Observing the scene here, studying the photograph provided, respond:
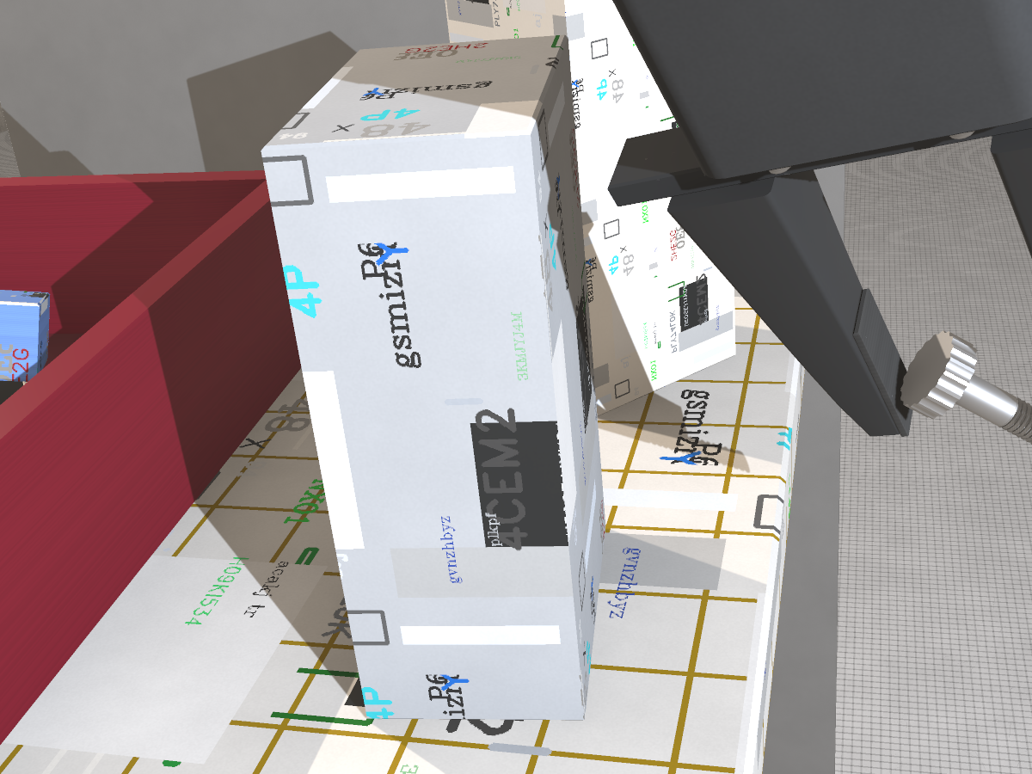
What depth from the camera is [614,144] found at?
0.457 metres

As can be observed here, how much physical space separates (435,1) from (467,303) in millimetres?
658

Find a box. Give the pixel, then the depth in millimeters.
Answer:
[450, 371], 302 millimeters

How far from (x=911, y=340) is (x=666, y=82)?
2.150 m

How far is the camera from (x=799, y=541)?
3.379 ft

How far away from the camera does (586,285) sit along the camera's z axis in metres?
0.385

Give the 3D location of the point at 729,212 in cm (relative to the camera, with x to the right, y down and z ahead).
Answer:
(4.2, -3.4, 26.0)

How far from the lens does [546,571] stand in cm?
32.4

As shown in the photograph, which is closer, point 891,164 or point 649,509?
point 649,509

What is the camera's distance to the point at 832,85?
8.97 inches

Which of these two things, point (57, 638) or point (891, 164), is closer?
point (57, 638)

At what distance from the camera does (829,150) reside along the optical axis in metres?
0.239

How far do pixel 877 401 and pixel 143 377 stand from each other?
244 millimetres

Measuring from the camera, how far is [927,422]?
2026mm

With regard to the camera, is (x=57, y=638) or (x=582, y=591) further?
(x=57, y=638)

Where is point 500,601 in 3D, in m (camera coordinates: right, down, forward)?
(-0.004, 0.054, 0.330)

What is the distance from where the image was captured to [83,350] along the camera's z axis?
407mm

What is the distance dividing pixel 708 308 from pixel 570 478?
20.0 centimetres
